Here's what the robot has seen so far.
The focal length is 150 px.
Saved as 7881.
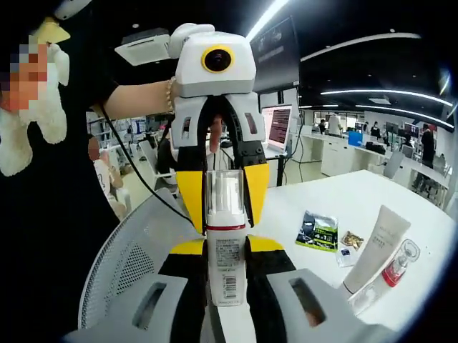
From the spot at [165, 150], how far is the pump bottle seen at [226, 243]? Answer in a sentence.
The actual distance between the spot at [165, 150] and the pump bottle seen at [226, 243] is close to 153.3 cm.
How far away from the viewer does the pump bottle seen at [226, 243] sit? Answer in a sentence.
Measured from the camera, the pump bottle seen at [226, 243] is 10.0 cm away.
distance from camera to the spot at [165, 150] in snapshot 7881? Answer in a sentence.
The scene depth at the spot at [165, 150] in snapshot 7881 is 146.9 cm.
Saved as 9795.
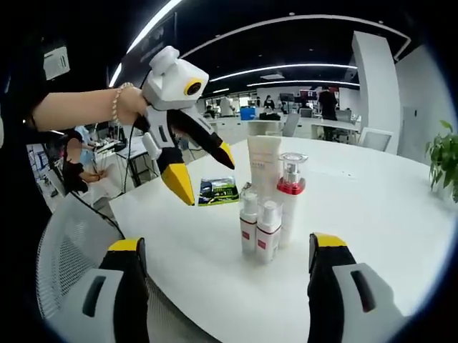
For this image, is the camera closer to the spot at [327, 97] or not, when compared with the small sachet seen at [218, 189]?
no
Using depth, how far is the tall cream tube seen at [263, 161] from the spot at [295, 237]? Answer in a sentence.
The tall cream tube seen at [263, 161] and the spot at [295, 237] sit about 16.8 cm from each other.
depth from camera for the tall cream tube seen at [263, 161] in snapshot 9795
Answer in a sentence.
The photo places the tall cream tube seen at [263, 161] in snapshot 9795 at a depth of 23.3 cm.
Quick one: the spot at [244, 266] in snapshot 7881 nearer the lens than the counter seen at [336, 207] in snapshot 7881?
yes
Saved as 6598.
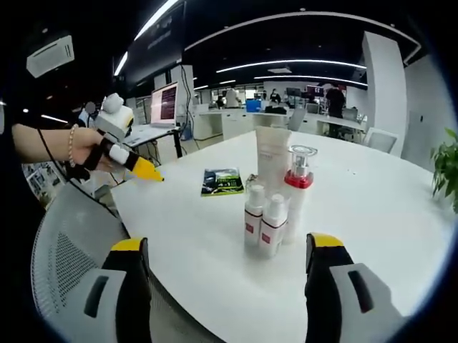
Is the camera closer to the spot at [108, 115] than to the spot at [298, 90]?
yes
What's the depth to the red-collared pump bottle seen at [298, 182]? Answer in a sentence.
The scene depth at the red-collared pump bottle seen at [298, 182] is 18.6 cm.
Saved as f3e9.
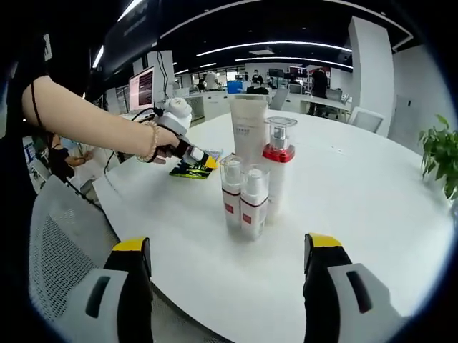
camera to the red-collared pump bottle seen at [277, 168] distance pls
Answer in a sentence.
The red-collared pump bottle seen at [277, 168] is at a depth of 18.4 cm.
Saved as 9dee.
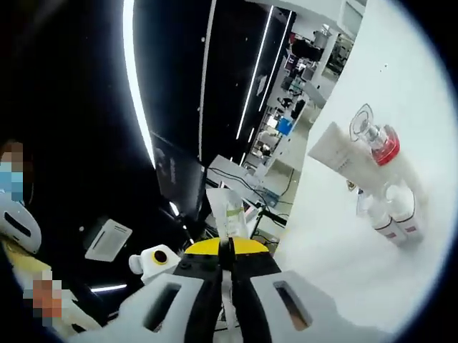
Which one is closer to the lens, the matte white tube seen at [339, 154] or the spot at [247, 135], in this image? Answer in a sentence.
The matte white tube seen at [339, 154] and the spot at [247, 135] differ in depth, and the closer of them is the matte white tube seen at [339, 154].
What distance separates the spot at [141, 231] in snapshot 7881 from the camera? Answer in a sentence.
Seen from the camera, the spot at [141, 231] in snapshot 7881 lies at a depth of 20.3 cm.
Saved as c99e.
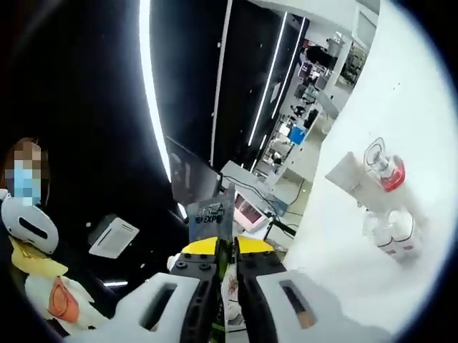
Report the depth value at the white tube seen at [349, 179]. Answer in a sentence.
From the viewpoint of this photo, the white tube seen at [349, 179] is 14.9 cm away.
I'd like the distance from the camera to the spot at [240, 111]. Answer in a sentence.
The z-distance from the camera to the spot at [240, 111] is 423.2 cm.
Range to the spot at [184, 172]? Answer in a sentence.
In camera coordinates, the spot at [184, 172] has a depth of 81.5 cm.
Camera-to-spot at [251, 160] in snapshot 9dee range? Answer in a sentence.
From where the picture was taken, the spot at [251, 160] in snapshot 9dee is about 559.5 cm away.
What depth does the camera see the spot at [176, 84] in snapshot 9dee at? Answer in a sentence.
Along the camera's viewing axis, the spot at [176, 84] in snapshot 9dee is 222.8 cm out.
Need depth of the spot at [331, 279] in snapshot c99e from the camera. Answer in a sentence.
The spot at [331, 279] in snapshot c99e sits 21.0 cm from the camera.
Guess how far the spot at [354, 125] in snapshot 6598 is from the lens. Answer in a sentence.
The spot at [354, 125] in snapshot 6598 lies at roughly 184.6 cm from the camera.
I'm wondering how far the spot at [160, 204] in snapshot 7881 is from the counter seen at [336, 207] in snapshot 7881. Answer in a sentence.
The distance from the counter seen at [336, 207] in snapshot 7881 to the spot at [160, 204] in snapshot 7881 is 56.4 cm.
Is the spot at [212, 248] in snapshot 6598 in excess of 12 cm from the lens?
yes
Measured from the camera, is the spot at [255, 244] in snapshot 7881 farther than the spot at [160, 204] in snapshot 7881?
no
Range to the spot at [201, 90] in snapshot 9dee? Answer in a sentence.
The estimated depth of the spot at [201, 90] in snapshot 9dee from the camera is 280.5 cm.
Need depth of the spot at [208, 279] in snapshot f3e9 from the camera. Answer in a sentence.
Seen from the camera, the spot at [208, 279] in snapshot f3e9 lies at a depth of 16.9 cm.
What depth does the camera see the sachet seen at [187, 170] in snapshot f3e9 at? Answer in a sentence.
The sachet seen at [187, 170] in snapshot f3e9 appears at a camera distance of 39.8 cm.
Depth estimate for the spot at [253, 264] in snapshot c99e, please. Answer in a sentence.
The spot at [253, 264] in snapshot c99e is at a depth of 7.0 cm.
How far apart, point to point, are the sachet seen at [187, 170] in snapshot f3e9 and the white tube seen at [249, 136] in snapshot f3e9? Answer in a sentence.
Taking depth into account, the sachet seen at [187, 170] in snapshot f3e9 and the white tube seen at [249, 136] in snapshot f3e9 are 23.8 cm apart.
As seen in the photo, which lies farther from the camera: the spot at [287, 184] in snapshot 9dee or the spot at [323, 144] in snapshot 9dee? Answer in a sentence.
For the spot at [287, 184] in snapshot 9dee versus the spot at [323, 144] in snapshot 9dee, the deeper object is the spot at [287, 184] in snapshot 9dee.
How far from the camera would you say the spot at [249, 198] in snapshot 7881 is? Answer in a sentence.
The scene depth at the spot at [249, 198] in snapshot 7881 is 11.3 cm.
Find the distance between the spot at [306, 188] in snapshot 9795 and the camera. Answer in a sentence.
The distance between the lens and the spot at [306, 188] in snapshot 9795 is 41.0 cm.
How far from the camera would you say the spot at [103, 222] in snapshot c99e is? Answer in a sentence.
The depth of the spot at [103, 222] in snapshot c99e is 179.5 cm.
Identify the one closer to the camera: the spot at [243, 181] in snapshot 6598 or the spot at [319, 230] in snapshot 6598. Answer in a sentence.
Between the spot at [243, 181] in snapshot 6598 and the spot at [319, 230] in snapshot 6598, the one more in the foreground is the spot at [319, 230] in snapshot 6598.
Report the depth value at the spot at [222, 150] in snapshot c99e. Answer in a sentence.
The distance from the camera to the spot at [222, 150] in snapshot c99e is 474.4 cm.
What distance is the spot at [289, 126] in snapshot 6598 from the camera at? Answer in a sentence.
Measured from the camera, the spot at [289, 126] in snapshot 6598 is 201.6 cm away.
